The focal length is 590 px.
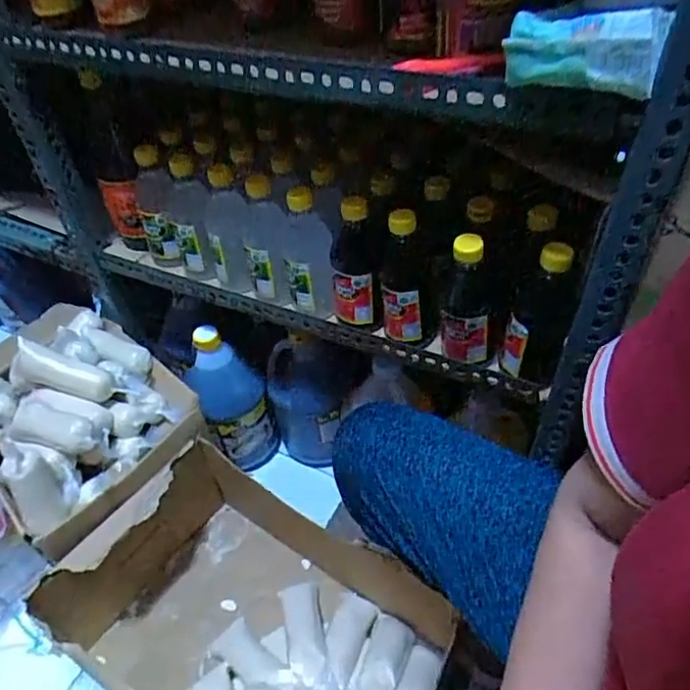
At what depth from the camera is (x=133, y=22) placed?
0.643 m

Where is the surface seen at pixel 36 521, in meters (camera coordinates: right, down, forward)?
(-0.394, 0.225, 0.752)

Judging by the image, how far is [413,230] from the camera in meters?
0.618

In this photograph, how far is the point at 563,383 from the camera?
620mm

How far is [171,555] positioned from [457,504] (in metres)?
0.638

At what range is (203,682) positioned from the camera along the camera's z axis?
30.36 inches

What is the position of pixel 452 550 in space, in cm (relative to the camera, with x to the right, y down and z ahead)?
(9.6, 18.3, 52.5)

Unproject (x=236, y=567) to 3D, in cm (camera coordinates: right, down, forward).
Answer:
(-17.3, 35.2, 93.5)

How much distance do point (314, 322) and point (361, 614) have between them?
433 millimetres

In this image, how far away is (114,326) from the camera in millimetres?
1006

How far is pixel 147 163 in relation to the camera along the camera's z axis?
31.72 inches

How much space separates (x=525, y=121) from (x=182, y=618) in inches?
31.19

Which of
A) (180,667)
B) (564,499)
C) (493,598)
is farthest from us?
(180,667)

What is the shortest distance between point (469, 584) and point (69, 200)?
2.434 feet

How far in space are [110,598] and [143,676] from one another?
0.649 ft

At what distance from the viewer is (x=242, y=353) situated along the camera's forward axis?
942mm

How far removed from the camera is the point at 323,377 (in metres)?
0.889

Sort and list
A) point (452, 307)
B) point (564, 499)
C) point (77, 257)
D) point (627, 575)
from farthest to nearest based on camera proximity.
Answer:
point (77, 257), point (452, 307), point (564, 499), point (627, 575)

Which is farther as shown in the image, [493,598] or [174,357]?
[174,357]

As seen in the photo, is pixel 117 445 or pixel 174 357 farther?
pixel 174 357

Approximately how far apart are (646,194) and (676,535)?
285 millimetres

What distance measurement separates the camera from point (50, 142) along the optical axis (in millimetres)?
788

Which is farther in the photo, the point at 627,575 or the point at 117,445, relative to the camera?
the point at 117,445
